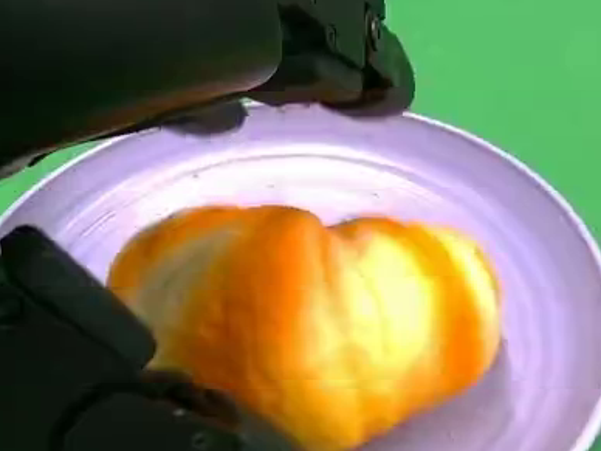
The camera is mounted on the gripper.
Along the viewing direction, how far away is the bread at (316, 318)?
13.5 centimeters.
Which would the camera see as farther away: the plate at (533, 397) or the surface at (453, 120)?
The surface at (453, 120).
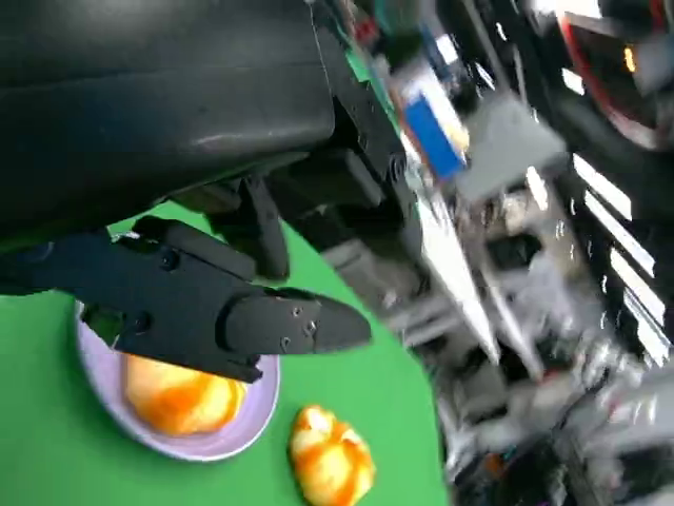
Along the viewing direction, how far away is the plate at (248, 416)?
36.6 centimeters.
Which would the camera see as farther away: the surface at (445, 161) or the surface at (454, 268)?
The surface at (454, 268).
